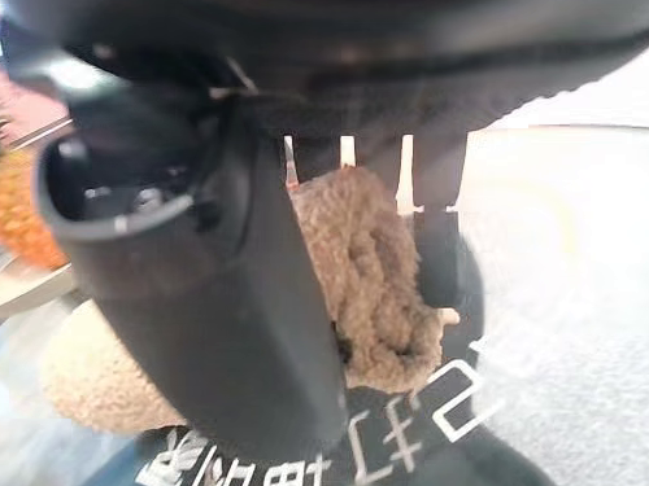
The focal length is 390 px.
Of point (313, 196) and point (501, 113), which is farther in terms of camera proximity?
point (313, 196)

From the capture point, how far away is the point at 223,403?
7.9cm

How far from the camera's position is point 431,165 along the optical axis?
0.101 meters

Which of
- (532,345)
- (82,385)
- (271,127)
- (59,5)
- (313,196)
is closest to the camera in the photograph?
(59,5)

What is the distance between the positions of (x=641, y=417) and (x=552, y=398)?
89 millimetres

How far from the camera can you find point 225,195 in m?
0.060

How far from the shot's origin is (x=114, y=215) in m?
0.058

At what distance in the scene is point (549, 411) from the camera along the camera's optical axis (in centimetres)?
46.4

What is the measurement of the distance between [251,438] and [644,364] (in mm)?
556

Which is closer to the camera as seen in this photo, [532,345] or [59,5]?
[59,5]

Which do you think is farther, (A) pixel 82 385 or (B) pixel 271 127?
(A) pixel 82 385

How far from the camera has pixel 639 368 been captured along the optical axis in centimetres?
45.6

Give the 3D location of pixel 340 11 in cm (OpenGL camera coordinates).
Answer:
(0.2, 2.8, -4.7)

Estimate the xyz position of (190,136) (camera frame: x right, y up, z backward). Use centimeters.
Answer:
(-2.0, 1.6, -5.9)

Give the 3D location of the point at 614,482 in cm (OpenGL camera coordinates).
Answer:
(29.3, -24.2, -38.4)

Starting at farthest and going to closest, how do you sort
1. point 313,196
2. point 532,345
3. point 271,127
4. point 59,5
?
point 532,345
point 313,196
point 271,127
point 59,5

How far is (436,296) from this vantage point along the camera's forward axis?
0.108 meters

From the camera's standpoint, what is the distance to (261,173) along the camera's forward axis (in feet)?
0.217

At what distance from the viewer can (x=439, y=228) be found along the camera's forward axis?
0.108 meters

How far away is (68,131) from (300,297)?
4.7 cm

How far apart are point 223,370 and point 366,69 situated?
0.187ft

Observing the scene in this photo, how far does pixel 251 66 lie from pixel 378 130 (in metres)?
0.026
